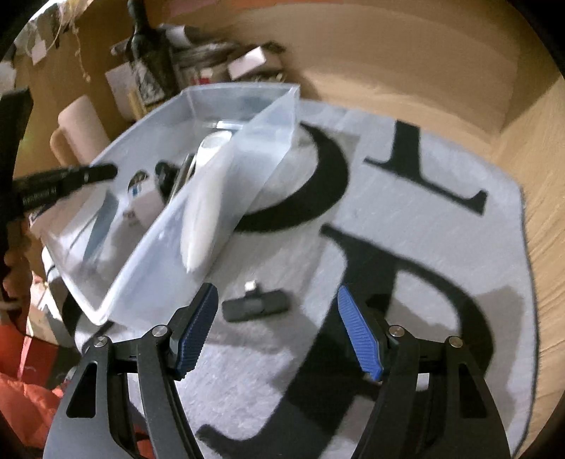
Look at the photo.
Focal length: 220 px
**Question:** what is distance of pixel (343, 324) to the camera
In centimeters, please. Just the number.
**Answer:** 13.0

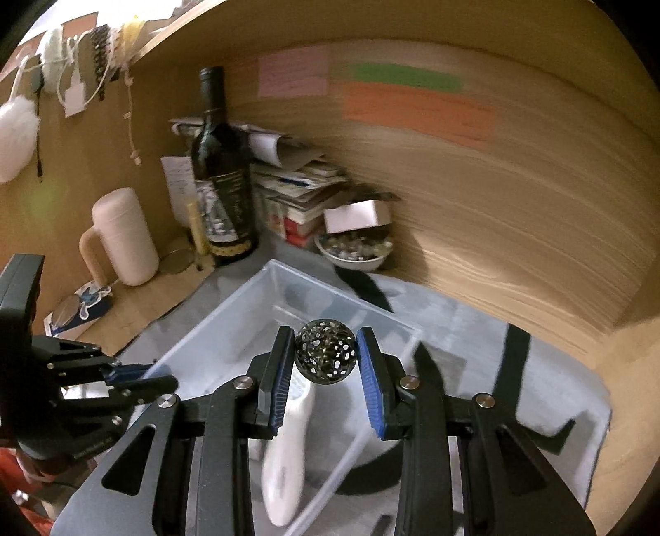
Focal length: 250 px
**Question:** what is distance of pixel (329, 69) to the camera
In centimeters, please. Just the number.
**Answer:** 28.2

